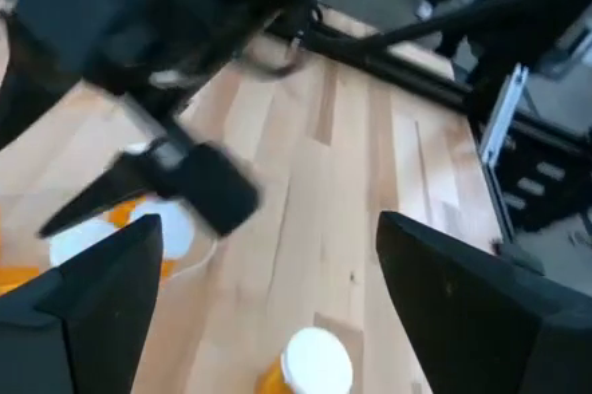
Aligning the TCP with the white cap located at [316, 361] requires a shift to the right.
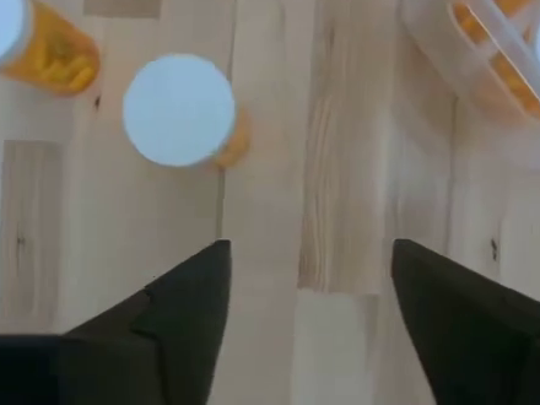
Aligning the TCP with the white cap located at [179, 102] requires a shift to the left.
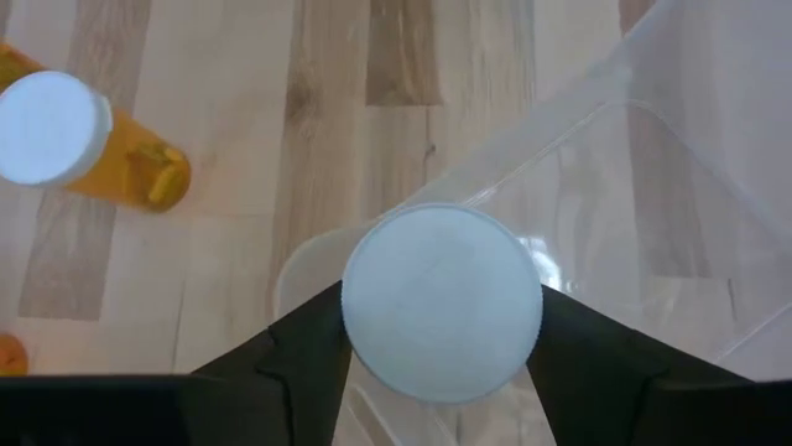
Aligning the TCP with the bottle located at [78, 148] requires a shift to the left.
